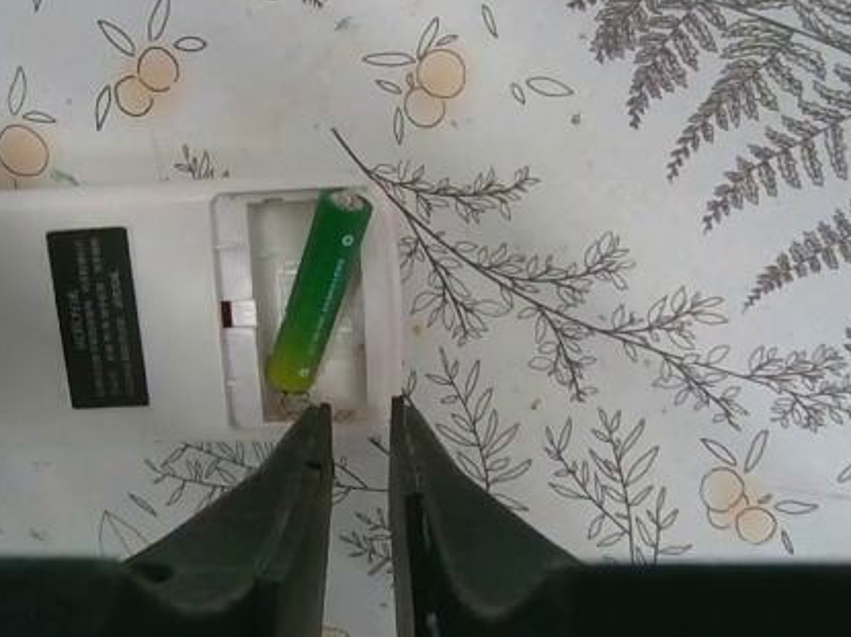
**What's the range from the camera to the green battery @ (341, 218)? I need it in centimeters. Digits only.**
15.2

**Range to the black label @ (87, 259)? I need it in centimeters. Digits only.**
16.1

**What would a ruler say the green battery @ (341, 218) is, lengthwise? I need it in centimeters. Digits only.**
4.3

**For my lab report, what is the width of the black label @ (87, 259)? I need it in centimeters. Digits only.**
1.6

